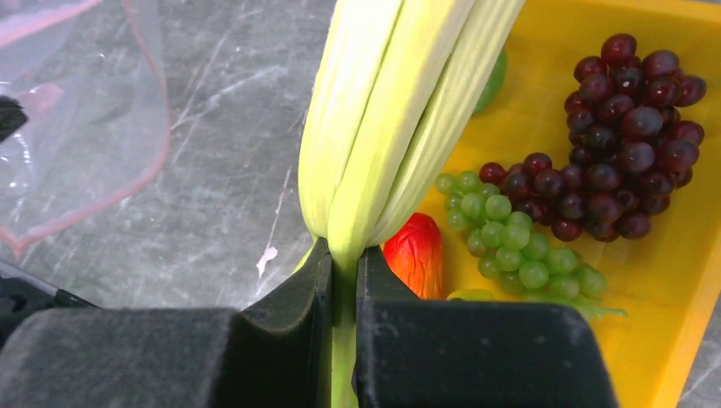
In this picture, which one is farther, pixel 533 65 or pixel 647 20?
pixel 533 65

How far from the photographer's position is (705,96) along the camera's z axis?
256 millimetres

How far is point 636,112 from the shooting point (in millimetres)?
229

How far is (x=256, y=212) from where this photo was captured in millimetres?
372

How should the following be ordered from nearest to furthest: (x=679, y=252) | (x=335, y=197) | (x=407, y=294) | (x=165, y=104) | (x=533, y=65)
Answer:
1. (x=407, y=294)
2. (x=335, y=197)
3. (x=679, y=252)
4. (x=533, y=65)
5. (x=165, y=104)

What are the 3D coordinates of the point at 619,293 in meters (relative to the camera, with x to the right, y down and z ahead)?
(0.188, 0.068, 0.272)

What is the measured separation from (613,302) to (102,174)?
532mm

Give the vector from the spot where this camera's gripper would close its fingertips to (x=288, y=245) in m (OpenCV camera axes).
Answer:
(-0.071, 0.023, 0.210)

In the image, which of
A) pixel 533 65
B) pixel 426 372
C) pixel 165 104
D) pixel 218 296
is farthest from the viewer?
pixel 165 104

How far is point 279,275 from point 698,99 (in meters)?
0.355

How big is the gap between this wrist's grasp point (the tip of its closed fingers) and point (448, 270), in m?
0.185

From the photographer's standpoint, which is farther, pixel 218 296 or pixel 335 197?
pixel 218 296

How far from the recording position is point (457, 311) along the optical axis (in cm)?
3.3

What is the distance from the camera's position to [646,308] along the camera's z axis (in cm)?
25.0

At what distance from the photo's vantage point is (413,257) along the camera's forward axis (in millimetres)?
282

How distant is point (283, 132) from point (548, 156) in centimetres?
24.2

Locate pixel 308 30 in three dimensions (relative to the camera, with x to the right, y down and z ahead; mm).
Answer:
(-59, -173, 370)

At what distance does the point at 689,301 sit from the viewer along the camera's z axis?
0.217 meters

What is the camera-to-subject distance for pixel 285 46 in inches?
14.82

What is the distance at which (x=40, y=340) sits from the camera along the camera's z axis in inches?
1.26

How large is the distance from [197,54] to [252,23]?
74mm

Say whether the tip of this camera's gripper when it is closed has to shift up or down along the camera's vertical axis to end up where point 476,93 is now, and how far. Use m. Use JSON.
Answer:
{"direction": "up", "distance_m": 0.051}

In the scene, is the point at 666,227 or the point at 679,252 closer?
the point at 679,252

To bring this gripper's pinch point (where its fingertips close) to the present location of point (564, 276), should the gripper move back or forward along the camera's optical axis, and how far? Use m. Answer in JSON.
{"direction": "forward", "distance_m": 0.098}

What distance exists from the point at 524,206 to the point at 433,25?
0.207m

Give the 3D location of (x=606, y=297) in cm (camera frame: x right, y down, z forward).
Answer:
(17.9, 7.1, 27.2)

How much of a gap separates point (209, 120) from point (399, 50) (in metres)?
0.349
